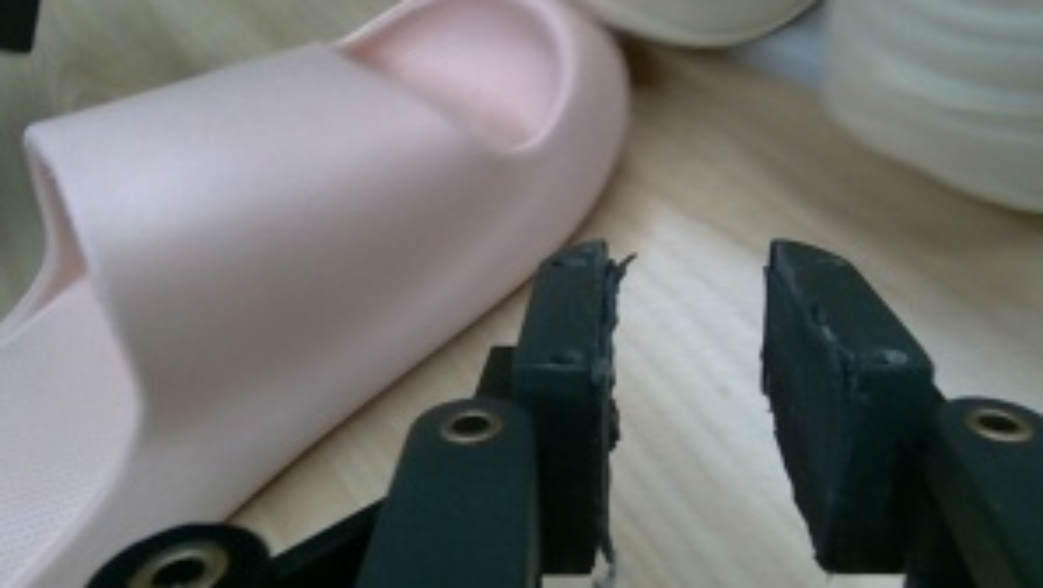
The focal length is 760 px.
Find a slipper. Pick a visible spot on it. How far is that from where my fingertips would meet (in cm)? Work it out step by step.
Where the fingertips would meet: at (688, 309), depth: about 11.2 cm
Slipper: at (306, 204), depth: about 15.9 cm
Forward = object depth - fingertip depth = 15.9 - 11.2 = 4.7 cm
Right of the fingertips: about -7.6 cm
Down from the fingertips: about -1.9 cm
Straight-line distance = sqrt(forward^2 + right^2 + down^2) = sqrt(4.7^2 + (-7.6)^2 + (-1.9)^2) = 9.1 cm
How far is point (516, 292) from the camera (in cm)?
21.0
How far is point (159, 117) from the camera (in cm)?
16.6
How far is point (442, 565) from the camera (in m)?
0.06
